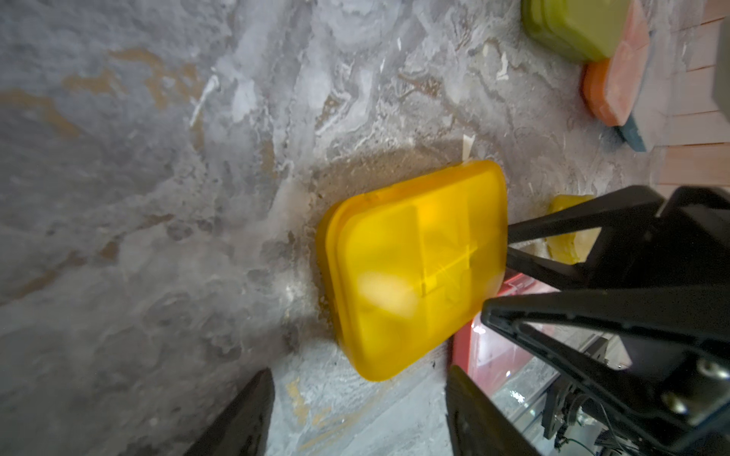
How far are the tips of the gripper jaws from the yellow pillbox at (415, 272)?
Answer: Roughly 4.2 cm
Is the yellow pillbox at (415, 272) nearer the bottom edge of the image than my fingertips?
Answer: No
